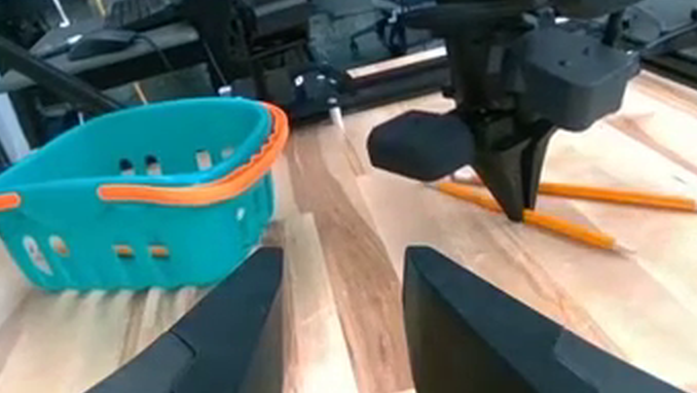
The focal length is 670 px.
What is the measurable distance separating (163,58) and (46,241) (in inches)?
27.11

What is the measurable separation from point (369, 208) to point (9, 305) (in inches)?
11.87

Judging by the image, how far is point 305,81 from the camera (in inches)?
30.49

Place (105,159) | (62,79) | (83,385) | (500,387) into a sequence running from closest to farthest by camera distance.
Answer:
(500,387) < (83,385) < (105,159) < (62,79)

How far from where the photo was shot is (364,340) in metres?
0.399

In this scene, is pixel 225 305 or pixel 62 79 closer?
pixel 225 305

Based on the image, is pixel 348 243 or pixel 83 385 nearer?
pixel 83 385

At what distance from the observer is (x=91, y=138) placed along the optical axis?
62.2cm

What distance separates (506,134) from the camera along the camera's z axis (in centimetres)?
43.1

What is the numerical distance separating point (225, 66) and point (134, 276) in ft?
1.035

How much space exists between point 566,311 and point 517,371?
1.125ft

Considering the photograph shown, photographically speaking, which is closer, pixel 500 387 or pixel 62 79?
pixel 500 387

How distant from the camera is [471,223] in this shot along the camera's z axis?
1.636 feet

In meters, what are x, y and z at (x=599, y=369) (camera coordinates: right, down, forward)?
(0.025, 0.017, 0.070)

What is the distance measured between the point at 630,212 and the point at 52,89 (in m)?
0.586

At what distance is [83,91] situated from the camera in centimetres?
71.7

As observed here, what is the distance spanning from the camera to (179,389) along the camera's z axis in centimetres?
6.1

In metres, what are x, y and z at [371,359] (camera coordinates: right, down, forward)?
(0.012, 0.091, 0.383)

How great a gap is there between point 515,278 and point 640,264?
0.073 meters

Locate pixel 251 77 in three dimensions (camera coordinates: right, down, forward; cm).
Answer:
(-10.8, -13.3, 72.9)

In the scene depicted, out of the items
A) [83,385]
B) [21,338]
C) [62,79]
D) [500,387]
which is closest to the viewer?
[500,387]

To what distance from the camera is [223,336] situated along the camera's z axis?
72 millimetres

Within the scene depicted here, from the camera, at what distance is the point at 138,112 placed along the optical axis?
0.621 m
